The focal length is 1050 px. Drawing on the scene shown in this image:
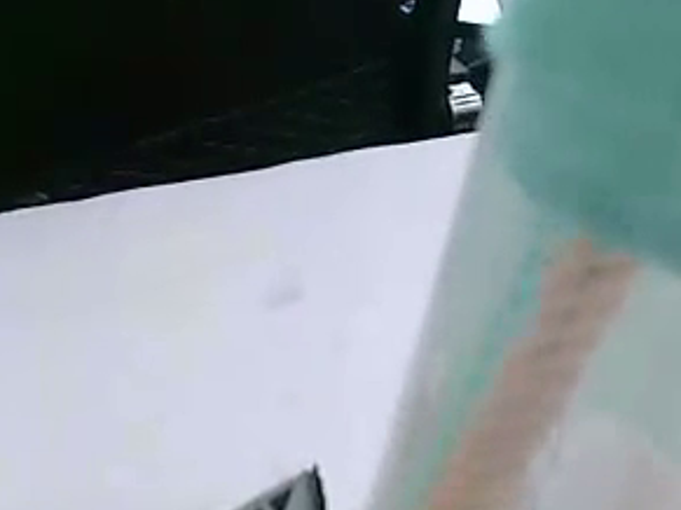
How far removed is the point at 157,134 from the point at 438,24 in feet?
0.718

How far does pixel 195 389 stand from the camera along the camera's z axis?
1.187ft

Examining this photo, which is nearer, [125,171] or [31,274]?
[31,274]

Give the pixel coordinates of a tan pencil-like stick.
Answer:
[508,417]

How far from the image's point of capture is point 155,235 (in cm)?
44.5

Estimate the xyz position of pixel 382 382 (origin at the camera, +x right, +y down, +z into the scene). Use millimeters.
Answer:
(15, 44, 363)

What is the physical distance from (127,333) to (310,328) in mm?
67

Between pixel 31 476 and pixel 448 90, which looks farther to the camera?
pixel 448 90

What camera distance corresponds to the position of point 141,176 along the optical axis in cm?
73.8

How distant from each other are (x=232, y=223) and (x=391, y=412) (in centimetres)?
13.7

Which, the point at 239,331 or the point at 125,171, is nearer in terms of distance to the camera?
the point at 239,331

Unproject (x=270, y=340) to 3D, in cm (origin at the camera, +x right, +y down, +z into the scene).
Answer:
(-2.5, 3.1, 38.4)

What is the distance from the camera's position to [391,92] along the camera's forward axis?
819 mm

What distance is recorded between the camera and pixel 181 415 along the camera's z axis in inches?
13.85

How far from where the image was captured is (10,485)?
0.327m

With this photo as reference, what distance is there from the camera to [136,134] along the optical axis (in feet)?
2.434

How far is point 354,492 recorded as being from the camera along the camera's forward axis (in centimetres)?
31.9

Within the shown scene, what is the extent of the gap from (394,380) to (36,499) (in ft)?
0.400
